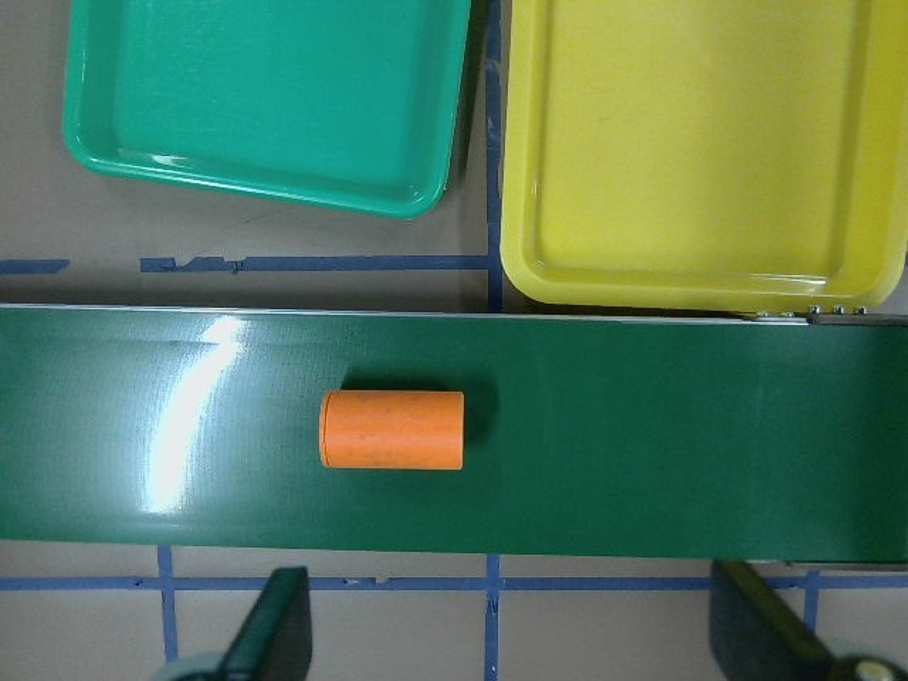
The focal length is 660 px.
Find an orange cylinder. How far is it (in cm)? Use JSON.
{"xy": [371, 429], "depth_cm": 36.9}
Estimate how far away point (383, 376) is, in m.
0.400
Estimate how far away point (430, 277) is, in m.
0.461
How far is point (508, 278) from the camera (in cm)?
46.0
